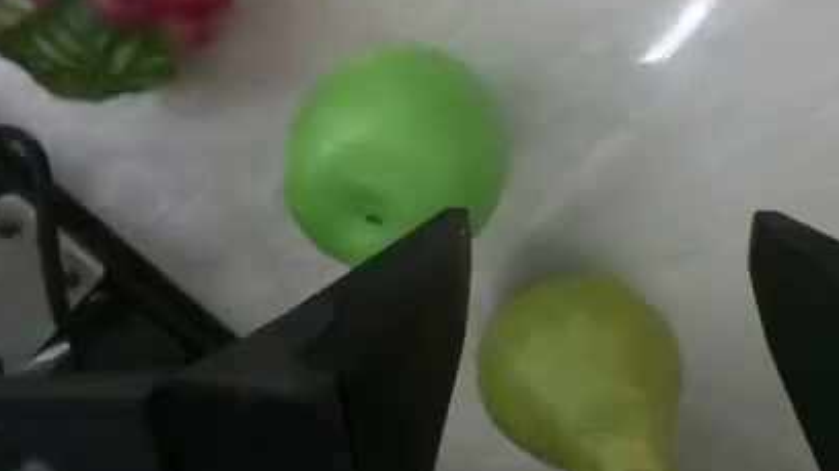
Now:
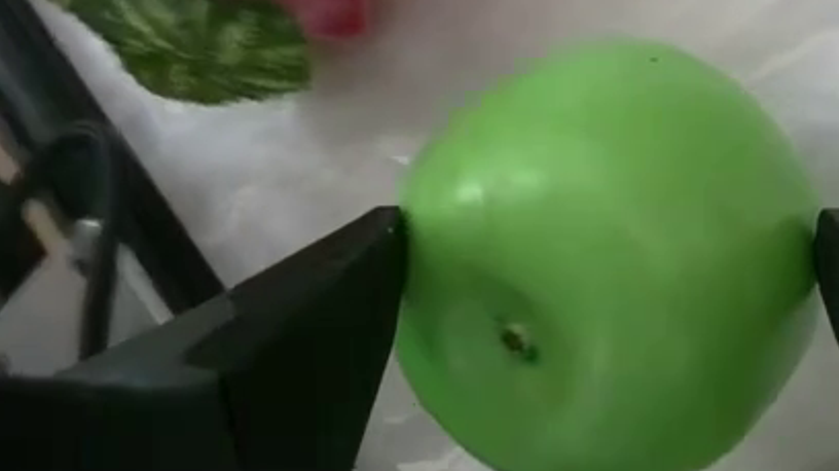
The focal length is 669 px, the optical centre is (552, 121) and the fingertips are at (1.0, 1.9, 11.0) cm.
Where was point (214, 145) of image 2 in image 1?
[95, 131]
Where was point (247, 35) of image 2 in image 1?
[133, 53]
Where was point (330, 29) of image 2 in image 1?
[186, 43]
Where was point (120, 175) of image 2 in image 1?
[41, 166]
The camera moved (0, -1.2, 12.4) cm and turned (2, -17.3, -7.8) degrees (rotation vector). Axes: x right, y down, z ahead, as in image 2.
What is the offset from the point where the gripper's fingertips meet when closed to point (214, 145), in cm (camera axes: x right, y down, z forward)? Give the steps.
In image 1: (95, 131)
Lens distortion: small
Without the rotation = (95, 131) rotated by (-2, 17.3, 7.8) degrees = (347, 110)
Shift in x = 347 - 214 = 133 px
Pixels from centre = 347 - 552 = -205 px
Depth = (focal length * move right - pixels from centre * move ahead) / shift = (669 * 0 - (-205) * 12.4) / 133 = (0 - (-2542)) / 133 = 2542 / 133 = 19.1 cm
Right of the camera = (x - centre x) * depth / focal length = (214 - 552) * 19.1 / 669 = -9.6 cm
Down from the camera = (y - centre y) * depth / focal length = (145 - 121) * 19.1 / 669 = 0.7 cm
Offset = (right, down, depth) - fingertips = (-9.6, 0.7, 19.1) - (1.0, 1.9, 11.0) = (-10.6, -1.2, 8.1) cm
Between the fingers? no
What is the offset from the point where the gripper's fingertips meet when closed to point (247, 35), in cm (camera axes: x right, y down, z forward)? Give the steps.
In image 1: (133, 53)
Lens distortion: small
Without the rotation = (133, 53) rotated by (-2, 17.3, 7.8) degrees = (386, 47)
Shift in x = 386 - 247 = 139 px
Pixels from centre = 386 - 552 = -166 px
Depth = (focal length * move right - pixels from centre * move ahead) / shift = (669 * 0 - (-166) * 12.4) / 139 = (0 - (-2058.4)) / 139 = 2058.4 / 139 = 14.8 cm
Right of the camera = (x - centre x) * depth / focal length = (247 - 552) * 14.8 / 669 = -6.7 cm
Down from the camera = (y - centre y) * depth / focal length = (35 - 121) * 14.8 / 669 = -1.9 cm
Offset = (right, down, depth) - fingertips = (-6.7, -1.9, 14.8) - (1.0, 1.9, 11.0) = (-7.7, -3.8, 3.8) cm
Between the fingers? no
